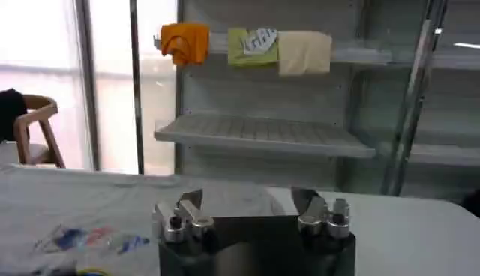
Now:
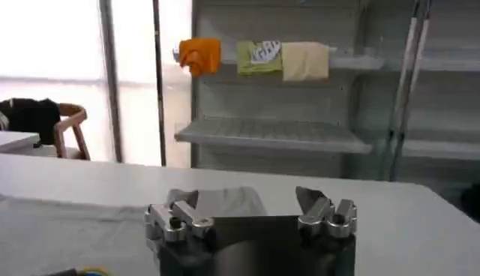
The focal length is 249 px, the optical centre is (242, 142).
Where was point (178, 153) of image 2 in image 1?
[160, 154]
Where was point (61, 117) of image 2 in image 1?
[28, 110]
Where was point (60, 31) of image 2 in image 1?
[26, 12]
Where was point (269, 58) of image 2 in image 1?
[264, 48]
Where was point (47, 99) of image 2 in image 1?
[11, 89]
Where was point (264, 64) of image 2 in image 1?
[258, 55]
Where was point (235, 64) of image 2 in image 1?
[226, 54]
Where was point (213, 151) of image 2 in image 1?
[199, 151]
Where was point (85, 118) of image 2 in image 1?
[56, 112]
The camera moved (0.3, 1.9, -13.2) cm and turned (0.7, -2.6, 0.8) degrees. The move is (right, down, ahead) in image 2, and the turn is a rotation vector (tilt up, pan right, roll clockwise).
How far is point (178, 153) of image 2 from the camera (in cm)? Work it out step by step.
In image 1: (160, 154)
Lens distortion: small
With the camera's turn undone = (160, 154) rotated by (-0.7, 2.6, -0.8) degrees = (172, 158)
Shift in x = 172 - 178 = -6 px, too small to triangulate
Estimated depth ≈ 169.9 cm
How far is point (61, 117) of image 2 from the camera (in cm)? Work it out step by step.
In image 1: (28, 110)
Lens distortion: small
With the camera's turn undone = (28, 110) rotated by (-0.7, 2.6, -0.8) degrees = (47, 117)
Shift in x = 47 - 61 = -14 px
Pixels from centre = 47 - 242 = -195 px
Depth = (focal length * move right - pixels from centre * move ahead) / shift = (249 * 0.3 - (-195) * (-13.2)) / (-14) = (74.7 - 2574) / (-14) = -2499.3 / (-14) = 178.5 cm
